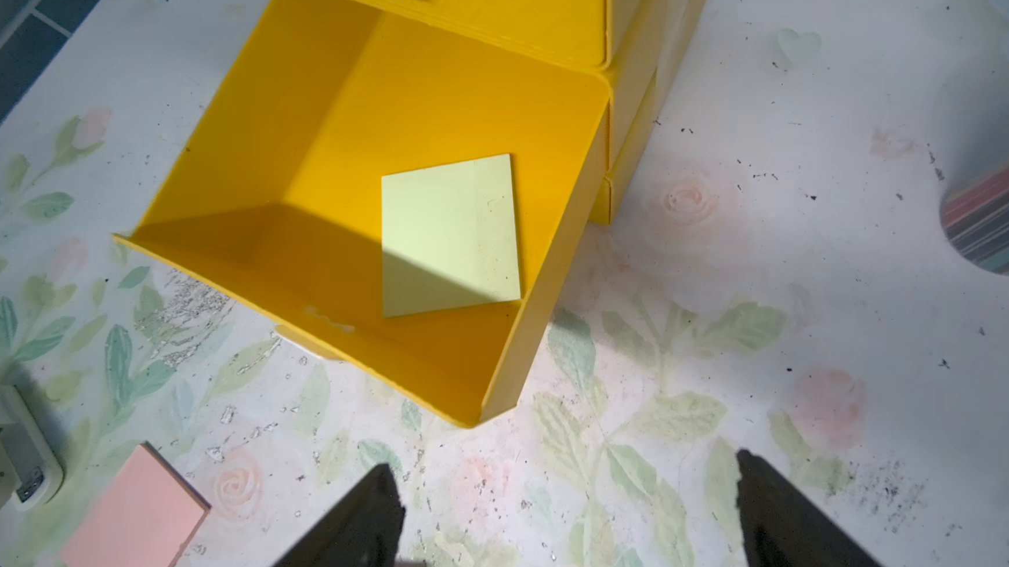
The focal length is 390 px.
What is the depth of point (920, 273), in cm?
25.8
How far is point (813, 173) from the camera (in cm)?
28.6
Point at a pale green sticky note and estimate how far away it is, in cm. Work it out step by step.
Position in the image: (449, 231)
Edge pixels: (441, 166), (452, 307)
Size in pixels = sqrt((452 - 441)^2 + (307 - 166)^2) = 141 px
Actual size: about 7.5 cm
Depth = focal length * actual size / size in pixels = 390 * 7.5 / 141 = 20.7 cm
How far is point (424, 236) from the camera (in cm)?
21.5
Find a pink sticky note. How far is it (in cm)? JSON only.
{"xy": [132, 535], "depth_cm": 26.9}
